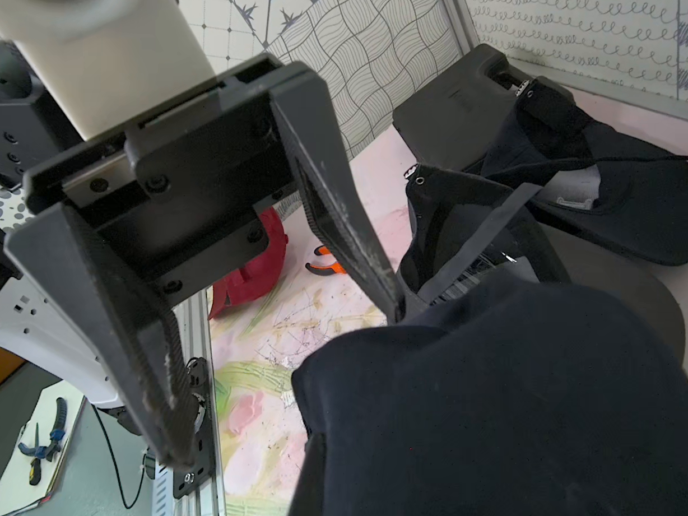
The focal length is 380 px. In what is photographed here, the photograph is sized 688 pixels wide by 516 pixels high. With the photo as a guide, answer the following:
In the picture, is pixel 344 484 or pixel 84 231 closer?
pixel 344 484

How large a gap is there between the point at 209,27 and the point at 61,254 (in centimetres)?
62.1

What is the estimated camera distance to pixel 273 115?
134mm

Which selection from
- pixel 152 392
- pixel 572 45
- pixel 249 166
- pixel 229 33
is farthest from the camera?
pixel 229 33

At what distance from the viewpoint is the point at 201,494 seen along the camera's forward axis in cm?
52.0

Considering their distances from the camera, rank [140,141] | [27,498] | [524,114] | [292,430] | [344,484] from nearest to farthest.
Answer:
1. [344,484]
2. [140,141]
3. [524,114]
4. [292,430]
5. [27,498]

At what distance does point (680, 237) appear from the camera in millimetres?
363

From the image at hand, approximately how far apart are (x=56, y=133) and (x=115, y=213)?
95 millimetres

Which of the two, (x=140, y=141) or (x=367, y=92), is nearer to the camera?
(x=140, y=141)

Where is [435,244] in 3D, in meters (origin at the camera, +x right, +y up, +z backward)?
(0.095, 0.014, -0.400)

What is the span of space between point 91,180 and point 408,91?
0.756 m

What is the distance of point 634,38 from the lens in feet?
1.518

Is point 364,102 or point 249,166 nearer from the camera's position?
point 249,166

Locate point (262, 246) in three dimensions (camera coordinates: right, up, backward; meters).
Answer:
(-0.038, 0.005, -0.171)

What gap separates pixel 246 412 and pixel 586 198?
0.510m

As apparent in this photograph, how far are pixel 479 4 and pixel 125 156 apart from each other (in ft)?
2.446

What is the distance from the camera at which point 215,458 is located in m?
0.542

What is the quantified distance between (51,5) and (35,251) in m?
0.061

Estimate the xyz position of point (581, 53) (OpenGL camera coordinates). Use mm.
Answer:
(344, 279, -549)

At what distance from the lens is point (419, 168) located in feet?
1.181

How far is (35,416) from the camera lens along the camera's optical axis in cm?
86.2

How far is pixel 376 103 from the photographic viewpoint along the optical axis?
0.769m

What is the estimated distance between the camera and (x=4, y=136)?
190 mm
